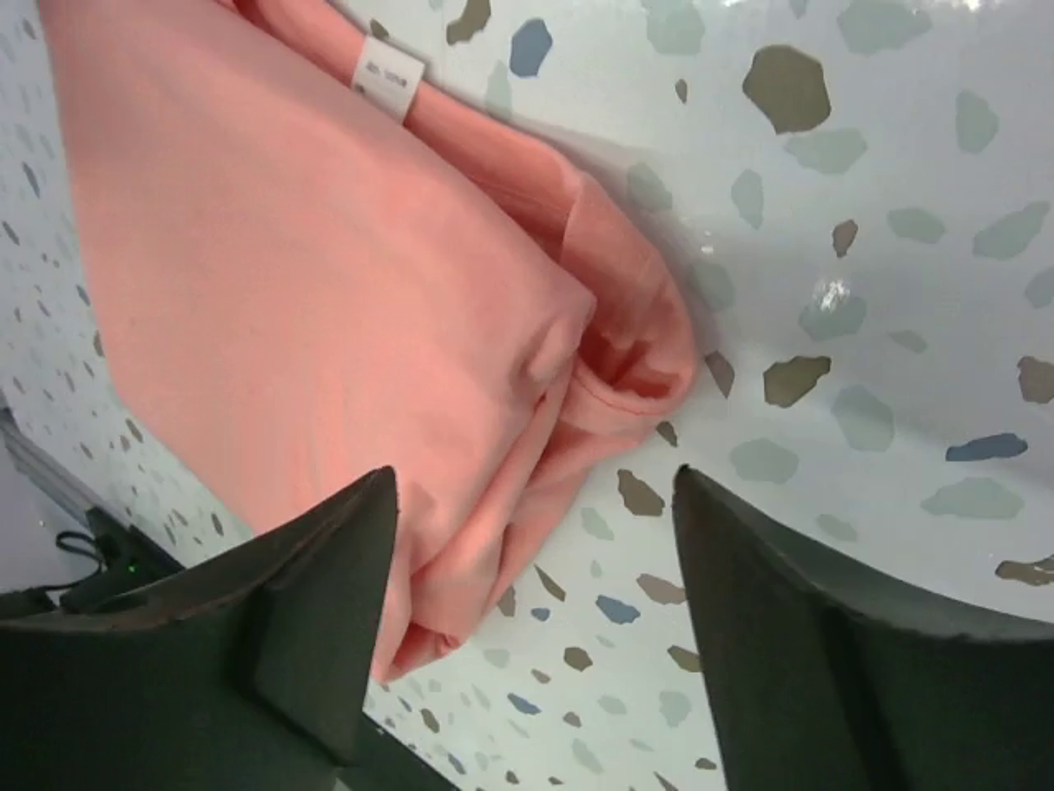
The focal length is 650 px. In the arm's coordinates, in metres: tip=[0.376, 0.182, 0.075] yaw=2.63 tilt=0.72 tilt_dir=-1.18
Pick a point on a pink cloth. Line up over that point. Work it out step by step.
Pink cloth: at (338, 292)
Going straight down, the gripper lands at: (628, 410)
Gap right in the image ≈ -0.104 m
Gap up in the image ≈ 0.021 m
Image right, in the arm's axes = (cos(yaw), sin(yaw)) = (cos(2.63), sin(2.63)) = (-0.872, 0.490)
Image up, in the arm's axes = (-sin(yaw), cos(yaw)) = (-0.490, -0.872)
Move = gap right × image right + gap up × image up = -0.104 × (-0.872, 0.490) + 0.021 × (-0.490, -0.872) = (0.080, -0.069) m
Goal = tip + move = (0.376, 0.182) + (0.080, -0.069) = (0.456, 0.113) m
Length of the move = √(0.080² + (-0.069)²) = 0.106 m
Lined up already (within 0.02 m)? 0.106 ≥ 0.02, so no
